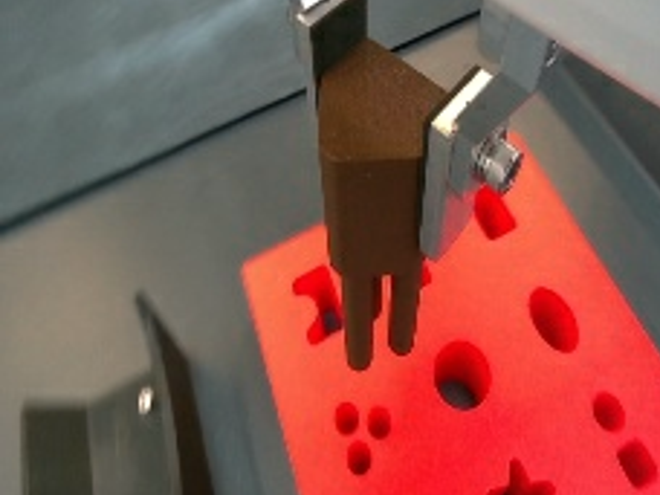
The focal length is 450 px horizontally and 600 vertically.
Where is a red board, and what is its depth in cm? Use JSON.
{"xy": [571, 421], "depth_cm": 26.7}
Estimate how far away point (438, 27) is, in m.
0.49
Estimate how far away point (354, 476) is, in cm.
26.3
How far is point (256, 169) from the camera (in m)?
0.43
